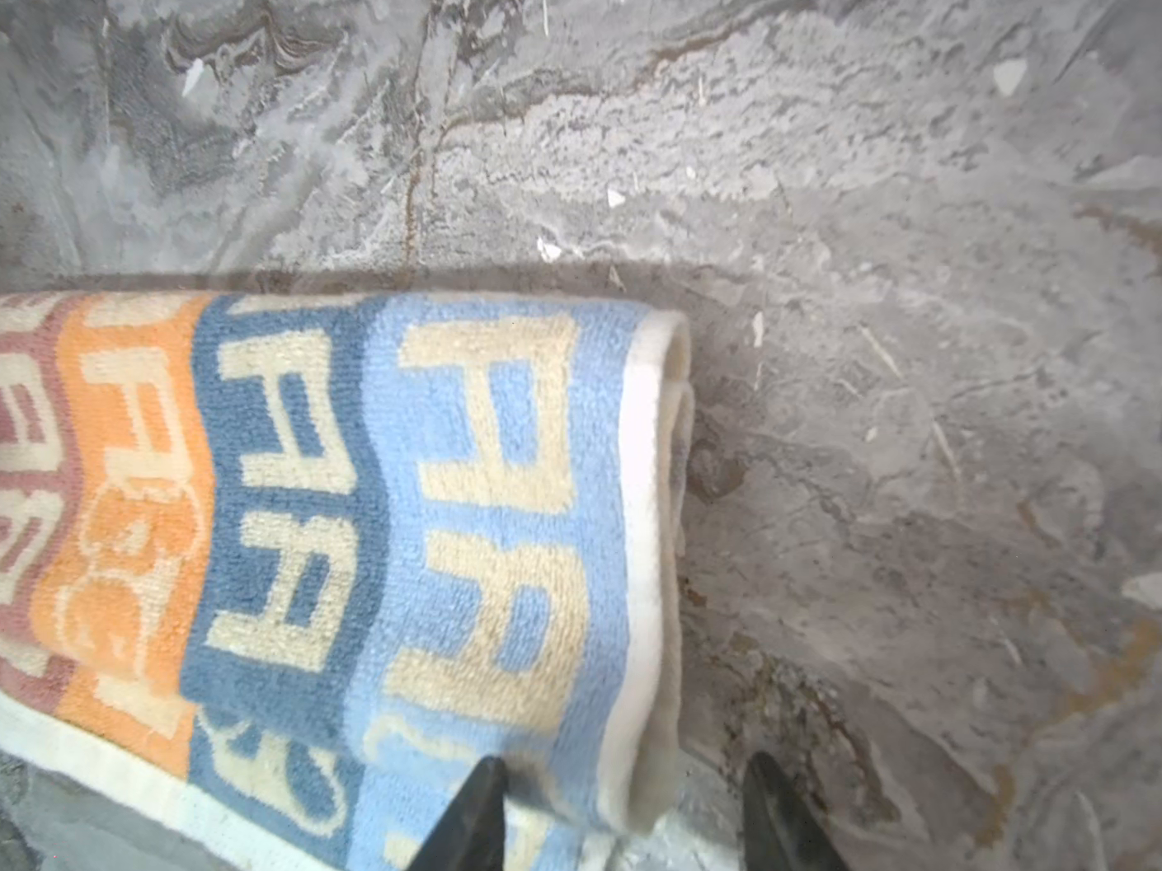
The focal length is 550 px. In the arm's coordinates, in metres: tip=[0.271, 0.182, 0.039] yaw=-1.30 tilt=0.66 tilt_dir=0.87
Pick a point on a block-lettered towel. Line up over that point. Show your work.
Block-lettered towel: pixel (294, 554)
Going straight down, the gripper lands at: (617, 786)
Offset right in the picture: about -0.086 m
Offset up in the picture: about 0.034 m
Picture right, in the arm's axes = (cos(yaw), sin(yaw)) = (cos(-1.30), sin(-1.30)) = (0.267, -0.964)
Picture up, in the arm's axes = (-sin(yaw), cos(yaw)) = (0.964, 0.267)
Move = offset right * picture right + offset up * picture up = -0.086 * (0.267, -0.964) + 0.034 * (0.964, 0.267) = (0.010, 0.092) m
Target = tip + move = (0.271, 0.182) + (0.010, 0.092) = (0.281, 0.274) m
Distance to move = sqrt(0.010^2 + 0.092^2) = 0.093 m
Lined up before moving (within 0.02 m)? 0.093 >= 0.02, so no
